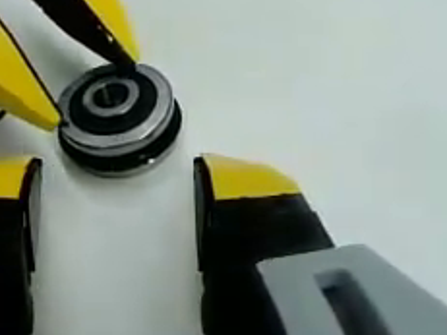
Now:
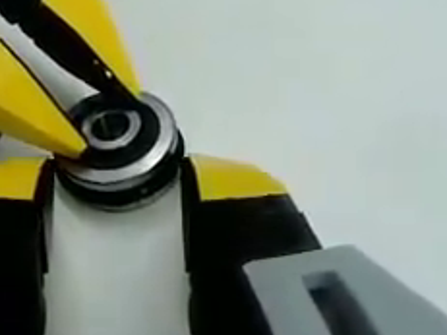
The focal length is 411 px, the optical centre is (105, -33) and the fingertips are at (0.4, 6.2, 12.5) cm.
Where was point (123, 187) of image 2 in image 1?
[122, 152]
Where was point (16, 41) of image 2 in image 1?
[21, 11]
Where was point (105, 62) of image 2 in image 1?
[108, 29]
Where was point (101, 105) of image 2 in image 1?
[105, 75]
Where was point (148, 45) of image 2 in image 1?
[157, 26]
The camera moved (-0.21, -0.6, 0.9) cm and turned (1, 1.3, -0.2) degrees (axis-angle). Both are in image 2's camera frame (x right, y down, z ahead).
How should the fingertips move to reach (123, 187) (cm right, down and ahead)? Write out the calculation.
In image 1: (122, 152)
Lens distortion: too large to triangulate
Depth ≈ 11.5 cm
Right of the camera ≈ 0.6 cm
Down from the camera ≈ 6.9 cm
From the fingertips = (right, down, depth) - fingertips = (0.6, 6.9, 11.5) - (0.4, 6.2, 12.5) = (0.2, 0.7, -1.0) cm
Is that point where the fingertips would close? yes
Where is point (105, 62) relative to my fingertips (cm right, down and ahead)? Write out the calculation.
In image 1: (108, 29)
Lens distortion: too large to triangulate
Depth ≈ 13.8 cm
Right of the camera = (x - centre x) × depth / focal length = (105 - 105) × 13.8 / 411 = 0.0 cm
Down from the camera = (y - centre y) × depth / focal length = (62 - (-33)) × 13.8 / 411 = 3.2 cm
From the fingertips = (right, down, depth) - fingertips = (0.0, 3.2, 13.8) - (0.4, 6.2, 12.5) = (-0.4, -3.0, 1.3) cm
Is that point where the fingertips would close? no
